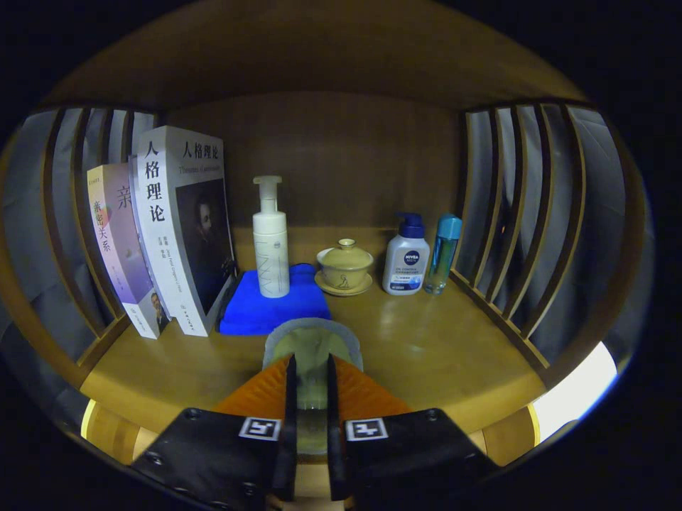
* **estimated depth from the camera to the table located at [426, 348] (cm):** 23.9
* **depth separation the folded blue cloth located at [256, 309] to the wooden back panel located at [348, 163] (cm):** 7.5
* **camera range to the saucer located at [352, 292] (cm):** 32.3
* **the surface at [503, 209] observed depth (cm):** 26.3
